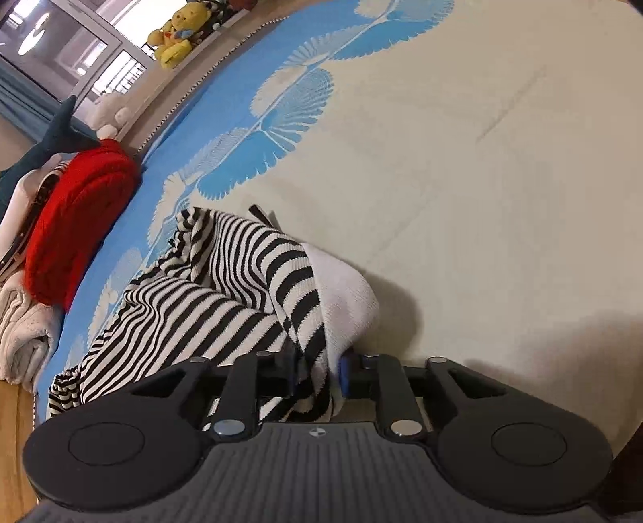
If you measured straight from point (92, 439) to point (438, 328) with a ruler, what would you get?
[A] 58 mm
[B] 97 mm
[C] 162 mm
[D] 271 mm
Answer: [C]
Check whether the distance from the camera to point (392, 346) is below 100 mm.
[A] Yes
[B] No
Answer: [B]
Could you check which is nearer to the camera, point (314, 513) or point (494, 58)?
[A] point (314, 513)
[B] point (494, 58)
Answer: [A]
